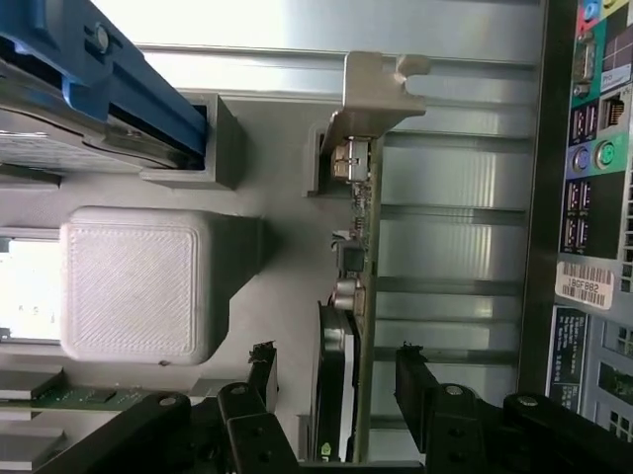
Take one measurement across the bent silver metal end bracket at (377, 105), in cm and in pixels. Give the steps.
Physical span ≈ 1.9 cm
Endpoints: (343, 102), (425, 110)
Span in pixels = √((425 − 343)² + (110 − 102)²) = 82 px
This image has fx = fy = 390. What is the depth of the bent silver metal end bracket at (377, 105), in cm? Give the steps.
Depth = focal length × physical span / span in pixels = 390 × 1.9 / 82 = 9.0 cm
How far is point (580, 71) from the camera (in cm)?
18.4
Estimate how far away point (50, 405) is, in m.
0.187
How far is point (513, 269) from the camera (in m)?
0.214
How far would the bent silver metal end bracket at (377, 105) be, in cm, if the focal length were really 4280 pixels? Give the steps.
Depth = focal length × physical span / span in pixels = 4280 × 1.9 / 82 = 99.2 cm
